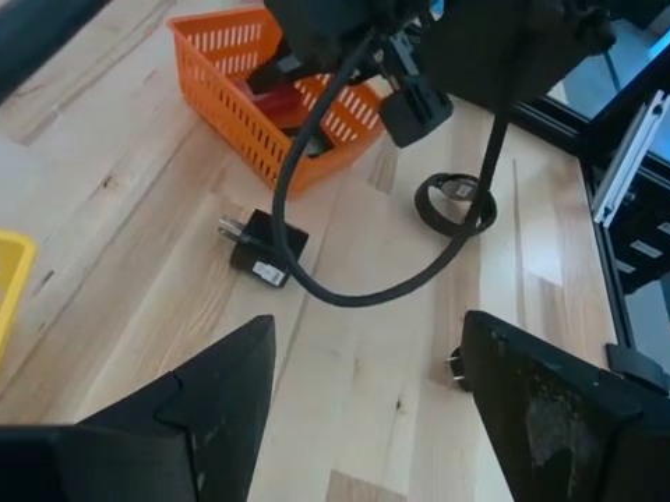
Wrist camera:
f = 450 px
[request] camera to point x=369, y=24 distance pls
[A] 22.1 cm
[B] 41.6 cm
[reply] [A] 22.1 cm
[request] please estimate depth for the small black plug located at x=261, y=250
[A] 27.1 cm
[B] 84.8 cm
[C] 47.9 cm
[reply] [A] 27.1 cm
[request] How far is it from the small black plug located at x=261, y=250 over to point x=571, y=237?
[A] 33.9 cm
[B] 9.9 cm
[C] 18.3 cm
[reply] [A] 33.9 cm
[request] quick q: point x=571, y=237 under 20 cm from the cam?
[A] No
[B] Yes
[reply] [A] No
